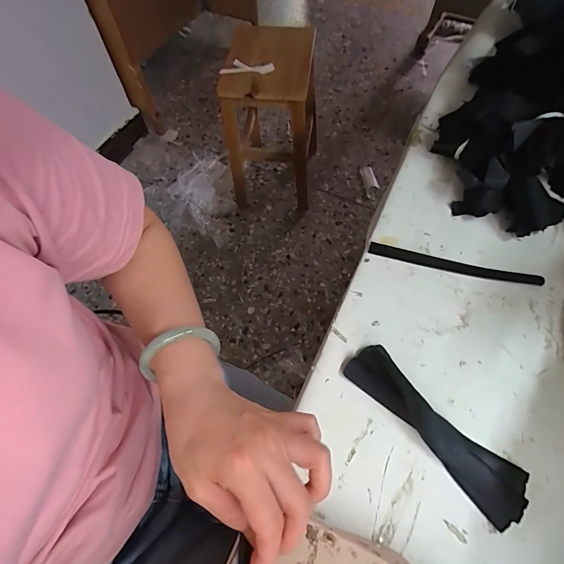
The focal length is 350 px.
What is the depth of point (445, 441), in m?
0.297
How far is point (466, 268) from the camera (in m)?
0.376
